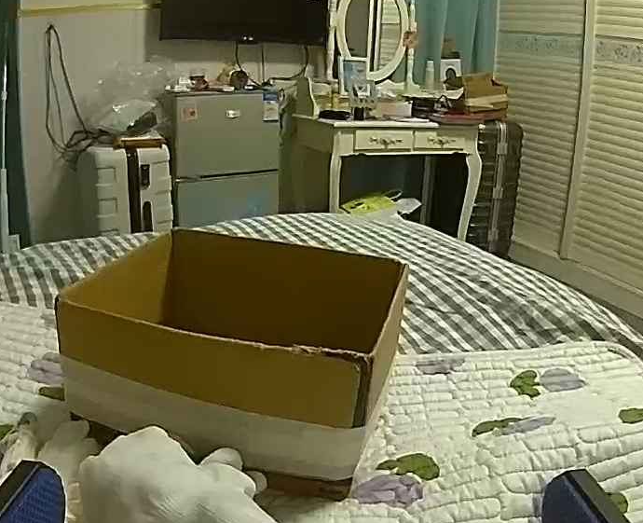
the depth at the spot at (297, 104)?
2288 mm

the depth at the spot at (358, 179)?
2410 mm

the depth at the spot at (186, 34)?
2044 mm

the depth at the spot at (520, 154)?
2512 mm

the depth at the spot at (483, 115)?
2345 mm

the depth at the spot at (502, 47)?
2651 mm

